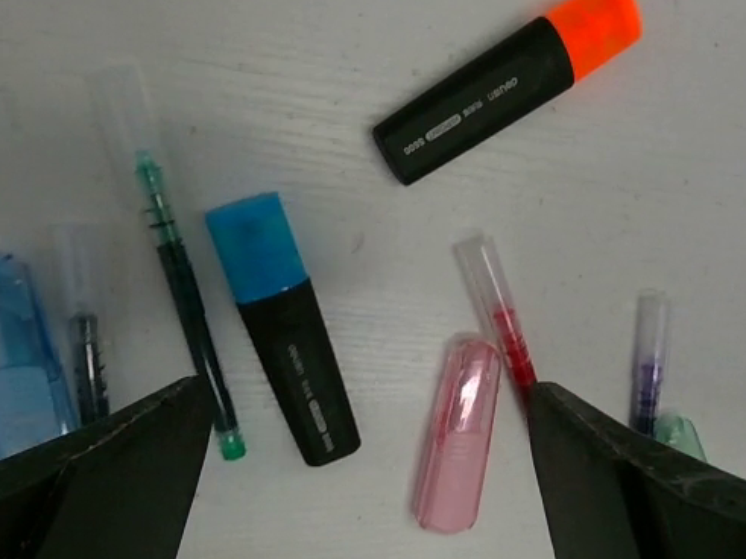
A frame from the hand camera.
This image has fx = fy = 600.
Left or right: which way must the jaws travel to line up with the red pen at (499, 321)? right
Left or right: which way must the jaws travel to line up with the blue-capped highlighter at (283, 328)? left
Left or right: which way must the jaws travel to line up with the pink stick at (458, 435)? right
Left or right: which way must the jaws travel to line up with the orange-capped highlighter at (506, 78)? right
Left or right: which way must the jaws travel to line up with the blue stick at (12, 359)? left
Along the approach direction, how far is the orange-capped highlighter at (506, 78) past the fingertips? roughly 118 mm
